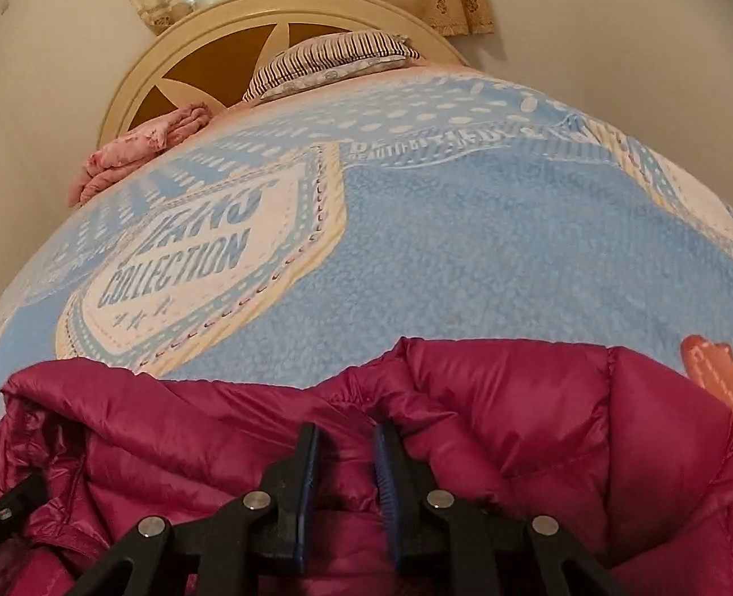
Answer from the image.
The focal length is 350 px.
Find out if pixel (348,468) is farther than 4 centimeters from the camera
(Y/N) Y
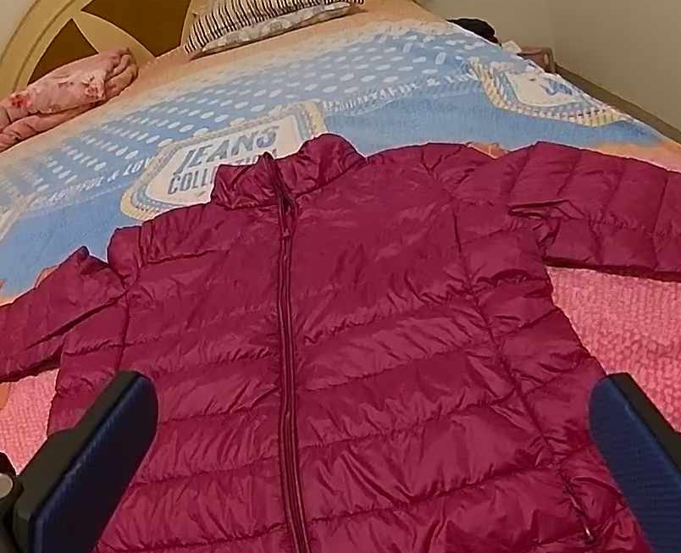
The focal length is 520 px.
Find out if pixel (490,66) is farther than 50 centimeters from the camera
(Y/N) Y
